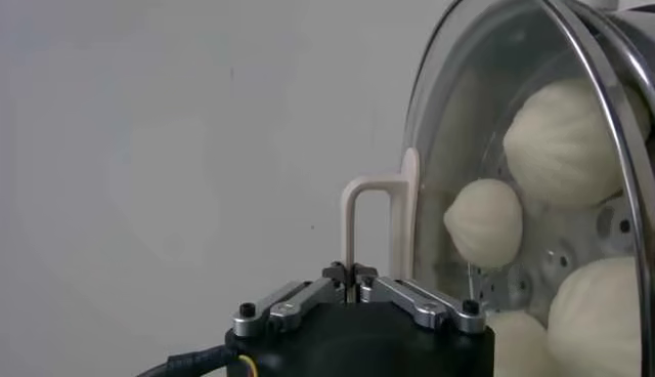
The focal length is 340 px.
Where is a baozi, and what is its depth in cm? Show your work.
Pixel: (483, 220)
Endpoints: (483, 179), (483, 266)
Apparent size = 266 - 179 = 87 px
True size ≈ 7.4 cm
Depth = focal length * true size / apparent size = 340 * 7.4 / 87 = 28.9 cm
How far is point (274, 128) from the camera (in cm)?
51.3
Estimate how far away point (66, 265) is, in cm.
55.5
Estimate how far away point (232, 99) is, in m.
0.506
